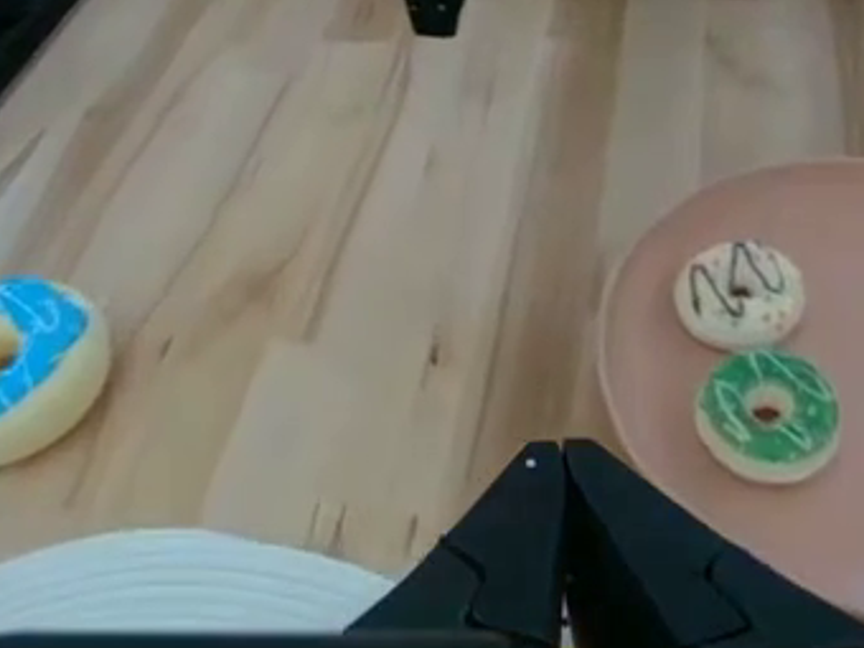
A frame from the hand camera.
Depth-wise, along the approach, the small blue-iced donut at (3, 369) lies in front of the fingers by 8 inches.
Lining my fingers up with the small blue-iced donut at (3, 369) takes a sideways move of 8 inches left.
